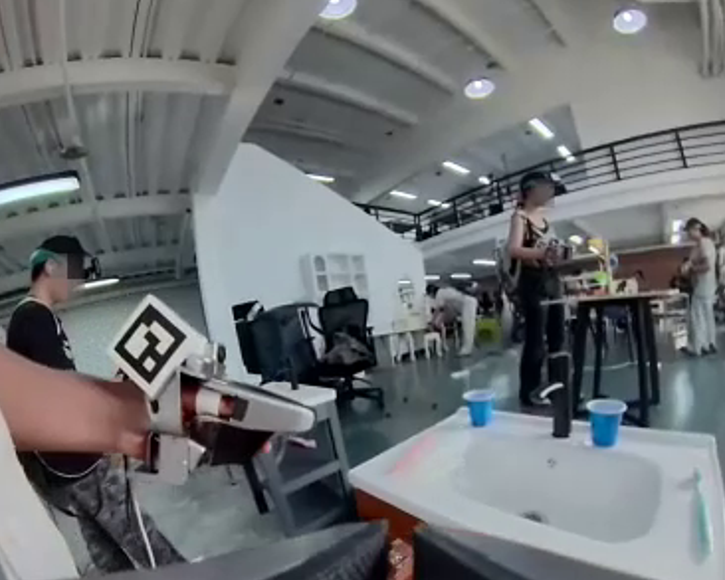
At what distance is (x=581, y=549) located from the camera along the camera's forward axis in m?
0.194

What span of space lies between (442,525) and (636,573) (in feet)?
0.851

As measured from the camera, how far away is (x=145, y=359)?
0.220 metres

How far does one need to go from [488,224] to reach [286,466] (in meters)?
5.714

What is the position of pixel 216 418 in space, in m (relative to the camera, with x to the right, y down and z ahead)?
(-0.130, 0.105, 0.234)

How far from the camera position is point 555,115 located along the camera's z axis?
4761 mm

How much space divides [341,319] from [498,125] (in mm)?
4699

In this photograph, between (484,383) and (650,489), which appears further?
(484,383)

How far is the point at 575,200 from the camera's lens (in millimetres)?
4680

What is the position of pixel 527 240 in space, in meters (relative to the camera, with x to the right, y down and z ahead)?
(1.066, -0.372, 1.845)

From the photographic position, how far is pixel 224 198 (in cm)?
358.9

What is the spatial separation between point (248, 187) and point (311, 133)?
2.226 metres

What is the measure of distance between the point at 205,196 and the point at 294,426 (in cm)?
335.7

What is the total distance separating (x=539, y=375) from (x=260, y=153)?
13.875ft

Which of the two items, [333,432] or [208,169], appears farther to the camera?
[208,169]

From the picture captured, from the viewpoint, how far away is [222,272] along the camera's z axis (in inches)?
116.35

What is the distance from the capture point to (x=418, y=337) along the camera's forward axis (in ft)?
15.786

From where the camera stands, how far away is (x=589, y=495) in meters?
0.351

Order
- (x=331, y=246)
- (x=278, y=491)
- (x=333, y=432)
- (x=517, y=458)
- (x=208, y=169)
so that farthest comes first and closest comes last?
(x=331, y=246) → (x=208, y=169) → (x=333, y=432) → (x=278, y=491) → (x=517, y=458)

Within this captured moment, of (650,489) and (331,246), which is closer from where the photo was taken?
(650,489)

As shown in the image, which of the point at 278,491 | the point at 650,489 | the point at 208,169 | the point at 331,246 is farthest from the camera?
the point at 331,246

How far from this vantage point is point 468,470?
1.747ft

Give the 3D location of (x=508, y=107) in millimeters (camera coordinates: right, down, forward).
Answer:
(2369, -3312, 4780)
